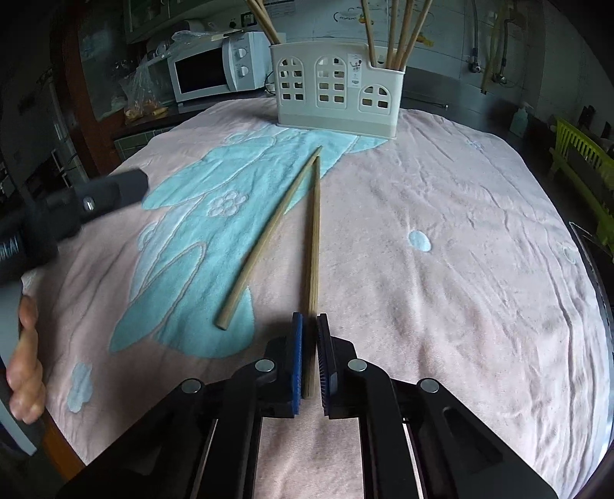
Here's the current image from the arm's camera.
(1) Determine whether the white utensil holder at (338, 92) is positioned farther from the camera than the pink towel at (461, 230).
Solution: yes
(2) Between the white utensil holder at (338, 92) and the pink towel at (461, 230), what's the distance? Report lengths in cm. Round it.
Solution: 25 centimetres
(3) Which sits in front relative to the camera, pixel (395, 112) or pixel (393, 388)?
Solution: pixel (393, 388)
(4) Find the depth of pixel (496, 352). Report lengths in cm. Round it.
Solution: 11 centimetres
(5) Which is the far one, pixel (205, 367) or pixel (243, 392)?
Solution: pixel (205, 367)
(6) Distance from pixel (393, 388) to pixel (205, 367)? Report lengths in cm. Round it.
Solution: 10 centimetres
(7) What's the distance to pixel (159, 390) from the camera position? Report lengths in cm. Round it.
Solution: 10 centimetres
